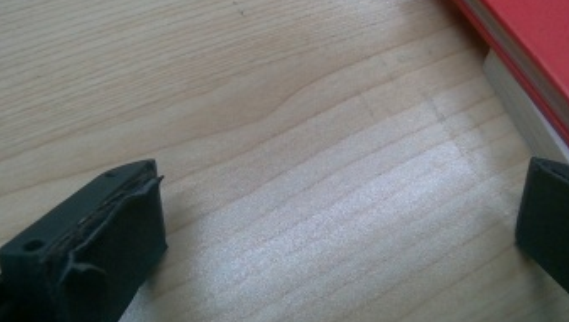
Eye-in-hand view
The distance between the lens and pixel (49, 128) is 11.7 cm.
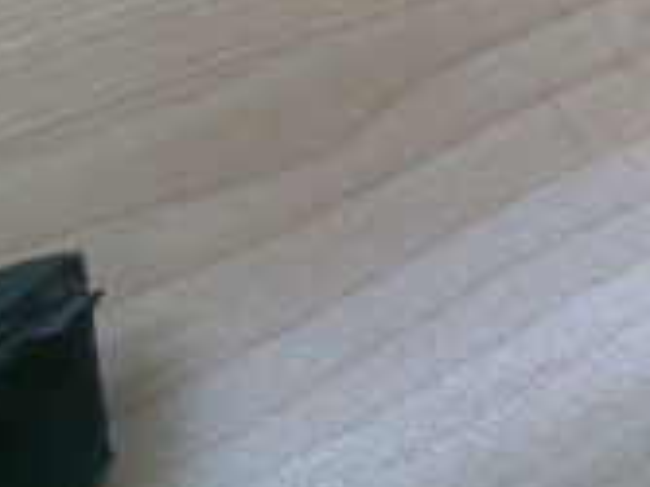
The distance between the lens and pixel (601, 224) is 10.5 cm.
